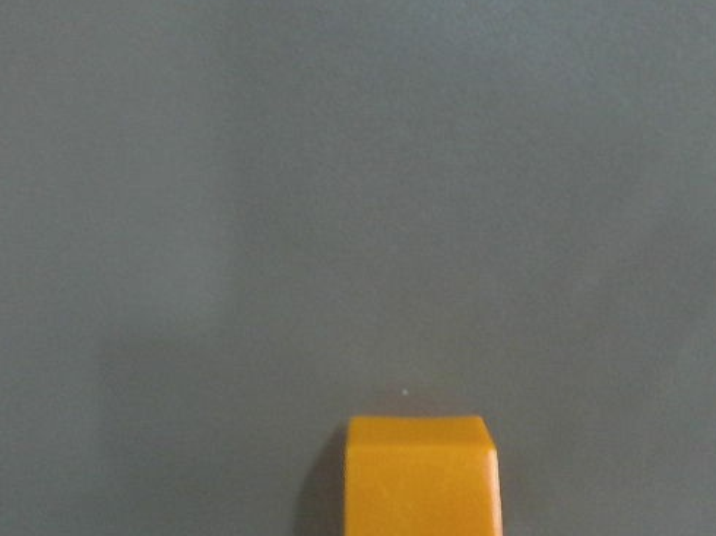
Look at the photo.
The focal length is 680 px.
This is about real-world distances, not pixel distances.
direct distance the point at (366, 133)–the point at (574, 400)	8.7cm
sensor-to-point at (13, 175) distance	16.2cm
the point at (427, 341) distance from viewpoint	17.1cm
